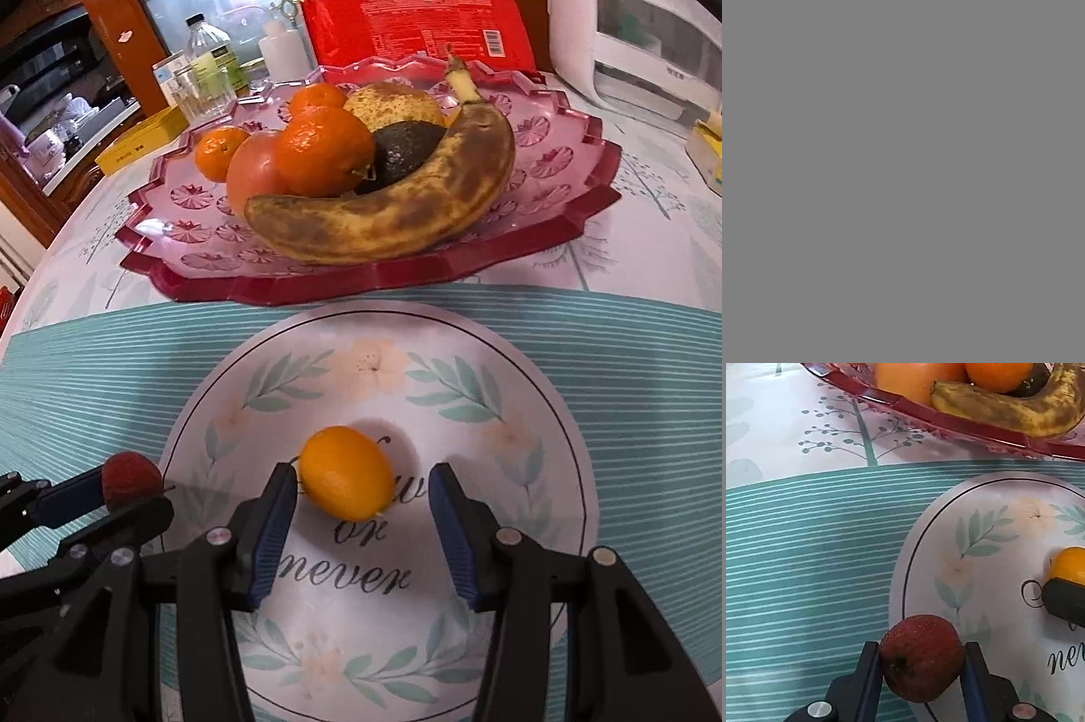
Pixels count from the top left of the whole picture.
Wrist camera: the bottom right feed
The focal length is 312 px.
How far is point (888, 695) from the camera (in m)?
0.133
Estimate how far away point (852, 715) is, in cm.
7.7
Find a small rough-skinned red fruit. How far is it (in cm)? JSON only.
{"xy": [920, 657], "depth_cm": 10.4}
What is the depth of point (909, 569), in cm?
16.0
